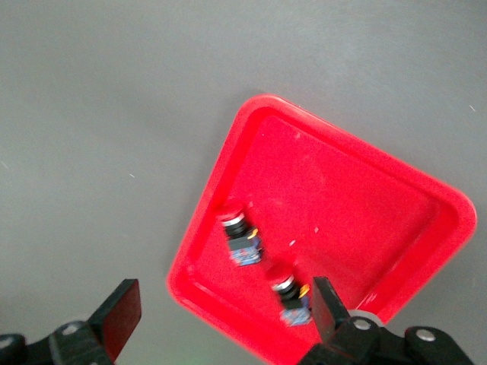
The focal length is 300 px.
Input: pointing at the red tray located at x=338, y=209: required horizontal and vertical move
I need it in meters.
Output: right by 0.120, then up by 0.018
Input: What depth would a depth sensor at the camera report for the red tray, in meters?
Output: 0.348
